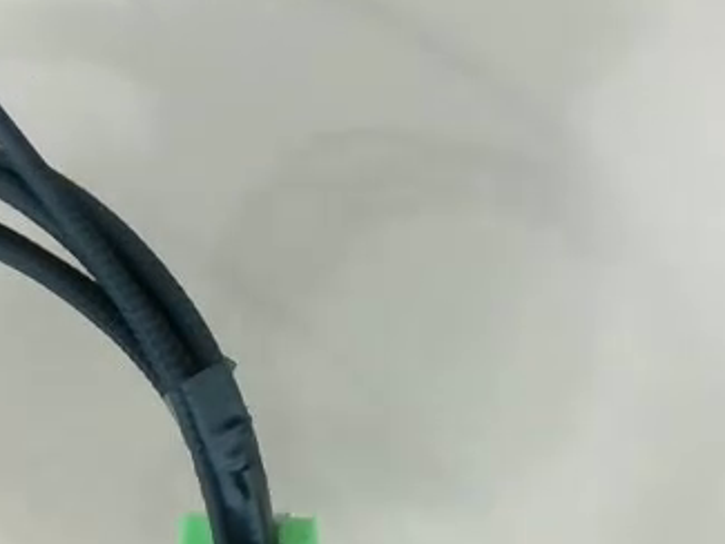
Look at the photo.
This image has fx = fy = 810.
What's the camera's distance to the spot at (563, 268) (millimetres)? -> 243 mm
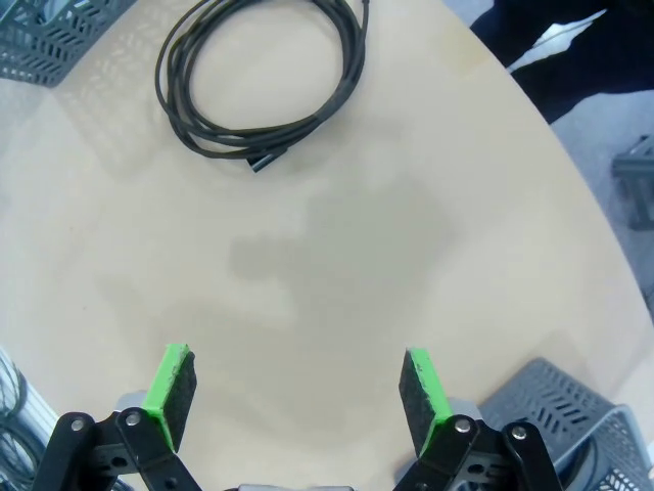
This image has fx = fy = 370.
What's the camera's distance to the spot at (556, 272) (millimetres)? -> 304 mm
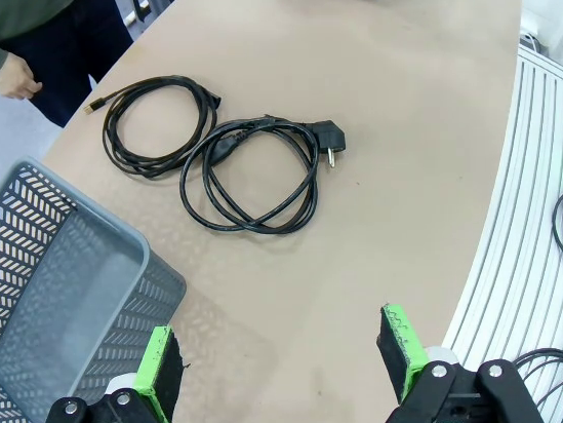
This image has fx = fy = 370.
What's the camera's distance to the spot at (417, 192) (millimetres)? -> 418 mm
